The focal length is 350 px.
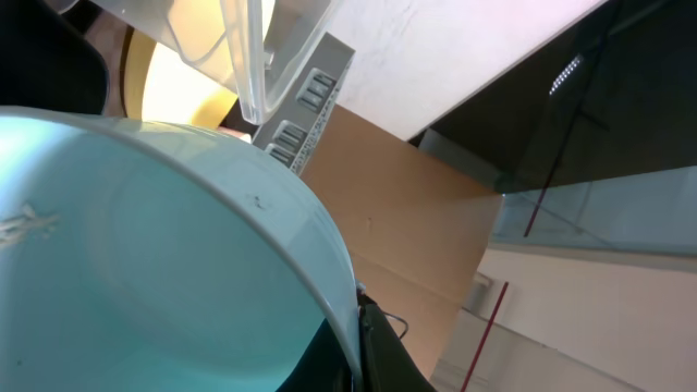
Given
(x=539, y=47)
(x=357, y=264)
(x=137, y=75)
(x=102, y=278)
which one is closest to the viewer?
(x=102, y=278)

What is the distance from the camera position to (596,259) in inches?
87.50

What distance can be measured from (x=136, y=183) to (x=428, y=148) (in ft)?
4.070

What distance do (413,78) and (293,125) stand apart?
0.475 meters

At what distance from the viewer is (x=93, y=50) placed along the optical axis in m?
0.130

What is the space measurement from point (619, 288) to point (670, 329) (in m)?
0.310

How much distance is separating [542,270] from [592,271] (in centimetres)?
45.2

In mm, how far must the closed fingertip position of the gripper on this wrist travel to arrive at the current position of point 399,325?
1203

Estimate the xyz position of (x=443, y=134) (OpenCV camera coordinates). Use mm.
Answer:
(312, -210, 1194)

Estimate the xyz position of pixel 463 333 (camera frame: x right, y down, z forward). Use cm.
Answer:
(114.4, 139.7, 359.4)

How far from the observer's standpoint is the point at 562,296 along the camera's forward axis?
8.109ft

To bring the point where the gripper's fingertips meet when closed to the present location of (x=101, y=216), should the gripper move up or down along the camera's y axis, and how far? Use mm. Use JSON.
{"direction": "up", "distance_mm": 27}

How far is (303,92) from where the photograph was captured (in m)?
0.528

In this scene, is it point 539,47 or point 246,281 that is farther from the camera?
point 539,47

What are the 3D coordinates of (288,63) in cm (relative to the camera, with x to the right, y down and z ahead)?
(-2.8, -5.8, 15.5)

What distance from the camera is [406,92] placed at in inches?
37.42

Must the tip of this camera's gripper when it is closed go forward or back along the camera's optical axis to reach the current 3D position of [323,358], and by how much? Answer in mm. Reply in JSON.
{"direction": "back", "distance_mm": 31}

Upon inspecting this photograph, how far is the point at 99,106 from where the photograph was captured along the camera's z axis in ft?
0.485

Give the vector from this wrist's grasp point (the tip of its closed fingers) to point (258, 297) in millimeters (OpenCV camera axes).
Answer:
(-37, 8, 50)

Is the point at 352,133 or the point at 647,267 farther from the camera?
the point at 647,267

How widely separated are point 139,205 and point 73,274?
33 mm

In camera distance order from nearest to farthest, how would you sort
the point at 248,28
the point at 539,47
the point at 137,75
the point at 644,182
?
1. the point at 248,28
2. the point at 137,75
3. the point at 539,47
4. the point at 644,182

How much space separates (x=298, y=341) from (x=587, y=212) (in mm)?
2623

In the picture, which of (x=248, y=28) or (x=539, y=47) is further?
(x=539, y=47)

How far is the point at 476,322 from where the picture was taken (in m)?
3.457

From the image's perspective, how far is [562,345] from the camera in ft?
8.051

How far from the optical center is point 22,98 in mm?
144
